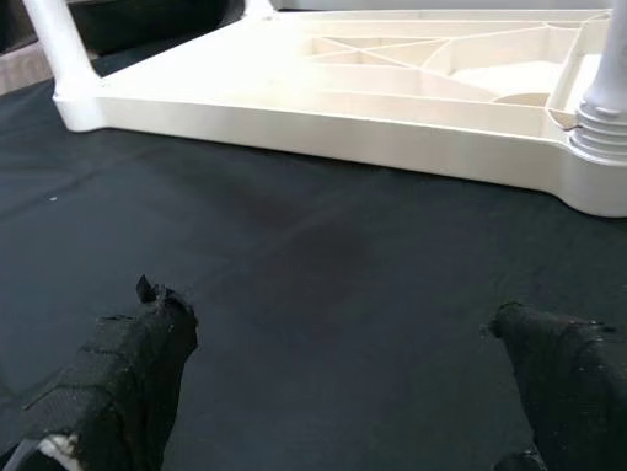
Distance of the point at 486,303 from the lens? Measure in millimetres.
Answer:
222
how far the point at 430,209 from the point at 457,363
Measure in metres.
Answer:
0.12
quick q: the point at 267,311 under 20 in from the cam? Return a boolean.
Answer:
true
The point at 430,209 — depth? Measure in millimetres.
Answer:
292
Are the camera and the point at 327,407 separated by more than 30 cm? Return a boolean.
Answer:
false
